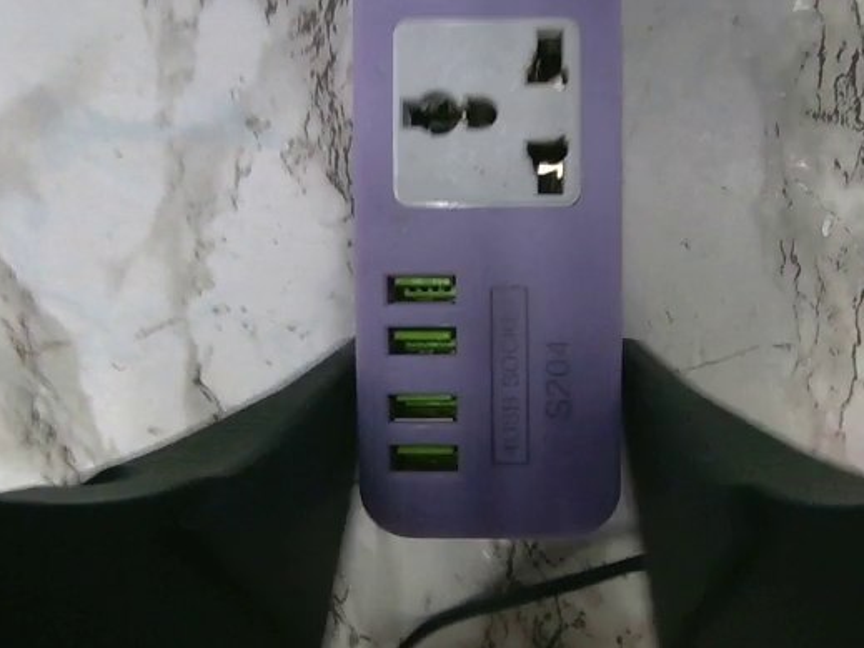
[INFO] jaw tip to the purple power strip seen at column 486, row 199 distance: 1.7 in
